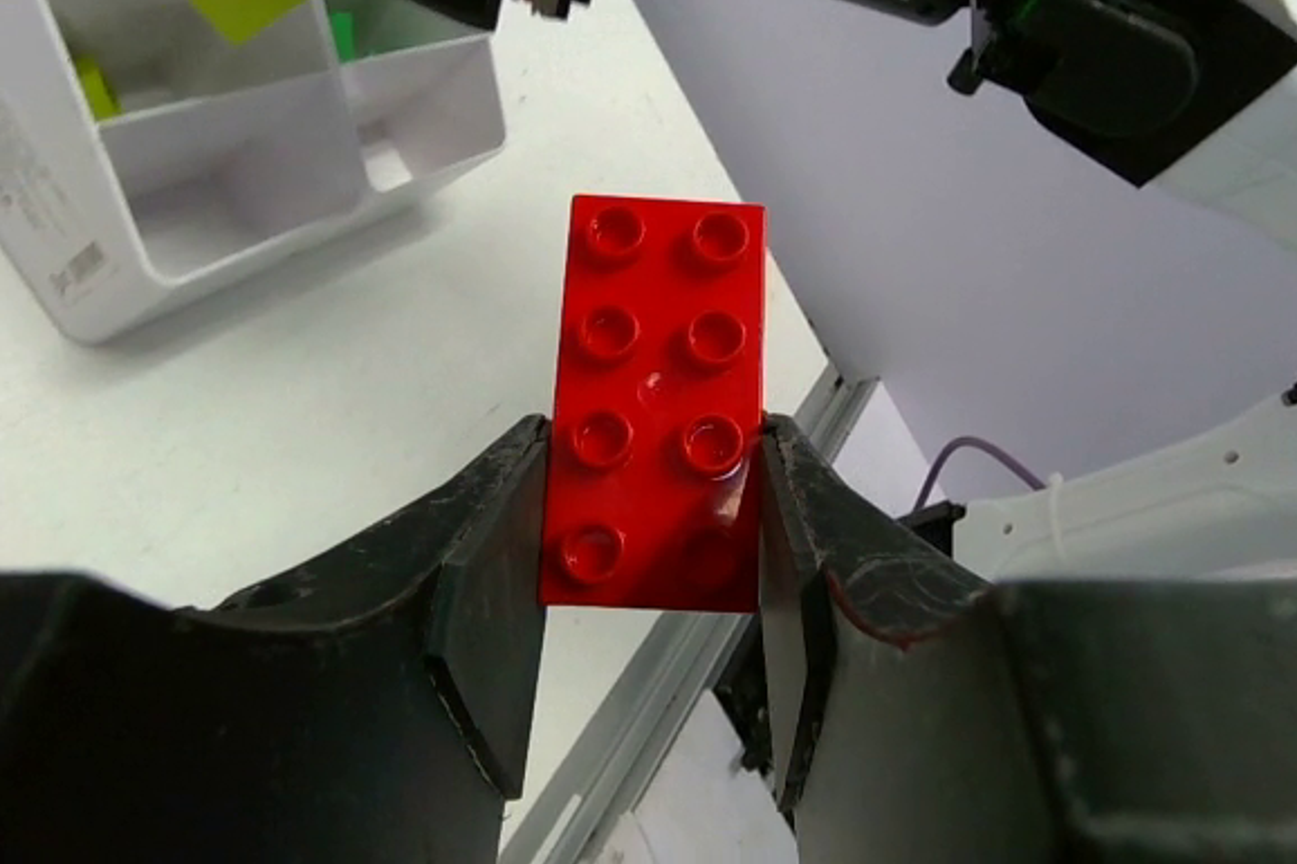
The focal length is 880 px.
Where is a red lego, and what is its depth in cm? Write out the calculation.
Location: (651, 497)
Edges: (648, 606), (663, 200)
Size in pixels = √((663 - 648)² + (606 - 200)²) = 406 px
True size ≈ 6.6 cm
Depth = focal length · true size / size in pixels = 880 · 6.6 / 406 = 14.3 cm
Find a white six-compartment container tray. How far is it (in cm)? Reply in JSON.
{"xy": [259, 149], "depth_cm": 35.9}
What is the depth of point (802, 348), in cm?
74.3
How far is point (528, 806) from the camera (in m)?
0.404
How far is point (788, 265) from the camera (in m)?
0.812
